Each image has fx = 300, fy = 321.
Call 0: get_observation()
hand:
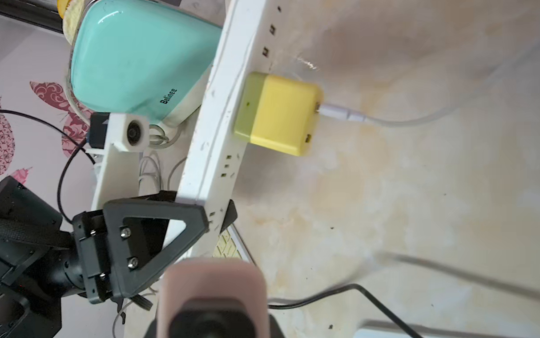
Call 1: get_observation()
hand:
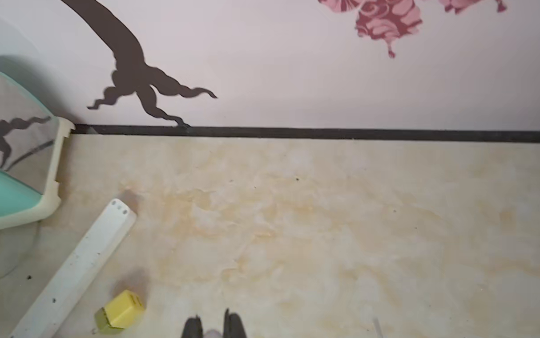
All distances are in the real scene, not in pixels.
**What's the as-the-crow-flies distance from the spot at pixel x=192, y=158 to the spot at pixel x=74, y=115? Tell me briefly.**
Looks like 27.5 centimeters.

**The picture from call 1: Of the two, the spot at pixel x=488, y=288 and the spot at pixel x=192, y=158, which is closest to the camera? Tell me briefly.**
The spot at pixel x=488, y=288.

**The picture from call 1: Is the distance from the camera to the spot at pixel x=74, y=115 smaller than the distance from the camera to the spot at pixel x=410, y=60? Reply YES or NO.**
NO

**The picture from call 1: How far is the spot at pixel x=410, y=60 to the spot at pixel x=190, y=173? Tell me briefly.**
~32.2 centimeters

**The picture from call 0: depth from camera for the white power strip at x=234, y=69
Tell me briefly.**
18.0 centimeters, roughly.

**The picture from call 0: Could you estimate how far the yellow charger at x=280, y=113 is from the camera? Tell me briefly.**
Around 17.7 centimeters.

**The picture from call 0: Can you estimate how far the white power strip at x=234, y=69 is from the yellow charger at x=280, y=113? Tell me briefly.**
Somewhere around 3.8 centimeters.

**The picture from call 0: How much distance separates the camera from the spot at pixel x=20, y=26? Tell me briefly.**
It's roughly 56.4 centimeters from the lens.

